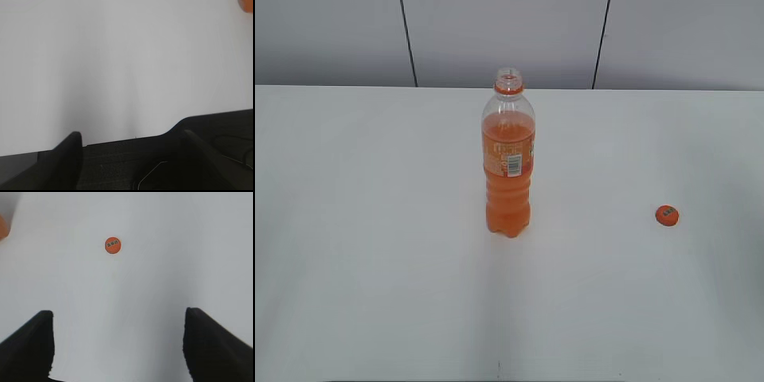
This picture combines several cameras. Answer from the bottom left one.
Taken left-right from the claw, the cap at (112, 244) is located 0.9 centimetres to the left.
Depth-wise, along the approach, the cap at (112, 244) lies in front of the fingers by 34.1 centimetres.
